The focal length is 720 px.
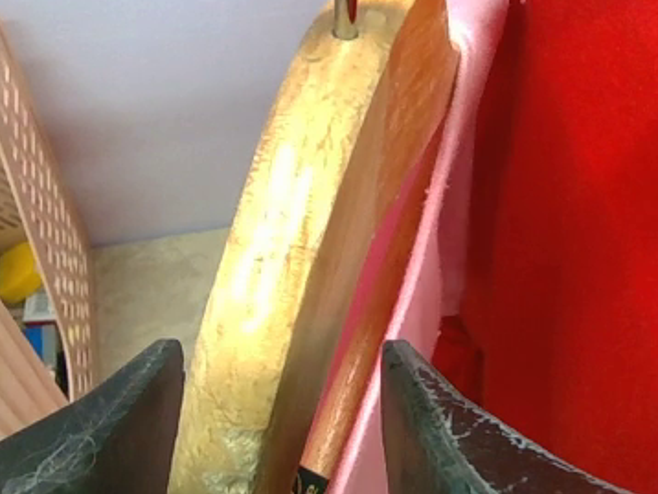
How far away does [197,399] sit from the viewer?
12.2 centimetres

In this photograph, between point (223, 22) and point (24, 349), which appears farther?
point (223, 22)

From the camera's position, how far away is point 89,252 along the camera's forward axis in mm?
643

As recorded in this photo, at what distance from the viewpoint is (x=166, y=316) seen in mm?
627

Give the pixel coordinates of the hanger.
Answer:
[294,193]

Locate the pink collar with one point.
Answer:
(469, 83)

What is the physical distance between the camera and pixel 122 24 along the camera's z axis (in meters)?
0.472

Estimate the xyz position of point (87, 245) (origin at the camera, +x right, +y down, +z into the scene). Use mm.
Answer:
(-220, -2, 648)

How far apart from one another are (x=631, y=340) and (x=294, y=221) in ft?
0.452

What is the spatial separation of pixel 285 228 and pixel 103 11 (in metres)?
0.392

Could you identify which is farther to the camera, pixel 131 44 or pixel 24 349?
pixel 131 44

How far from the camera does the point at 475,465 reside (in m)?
0.083

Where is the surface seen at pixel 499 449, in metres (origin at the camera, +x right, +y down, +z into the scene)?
(0.021, 0.025, 0.088)

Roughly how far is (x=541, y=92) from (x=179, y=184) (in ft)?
1.426

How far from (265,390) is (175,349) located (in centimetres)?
3.1

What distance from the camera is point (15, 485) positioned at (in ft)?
0.247

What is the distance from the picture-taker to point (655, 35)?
0.605ft

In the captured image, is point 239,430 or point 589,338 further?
point 589,338

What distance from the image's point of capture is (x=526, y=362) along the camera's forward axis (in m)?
0.291
